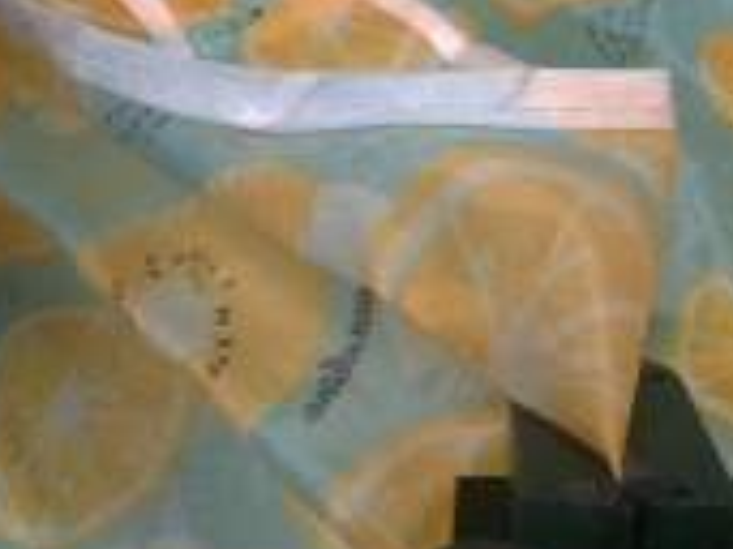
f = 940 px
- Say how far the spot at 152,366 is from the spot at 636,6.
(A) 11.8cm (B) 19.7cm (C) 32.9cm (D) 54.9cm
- (A) 11.8cm
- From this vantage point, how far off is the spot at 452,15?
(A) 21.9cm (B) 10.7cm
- (A) 21.9cm
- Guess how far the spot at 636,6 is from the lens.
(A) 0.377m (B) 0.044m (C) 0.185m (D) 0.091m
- (C) 0.185m
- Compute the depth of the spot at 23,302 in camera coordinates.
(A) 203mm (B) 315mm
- (A) 203mm
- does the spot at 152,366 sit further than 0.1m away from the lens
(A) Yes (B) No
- (A) Yes
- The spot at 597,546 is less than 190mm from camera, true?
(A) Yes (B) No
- (A) Yes
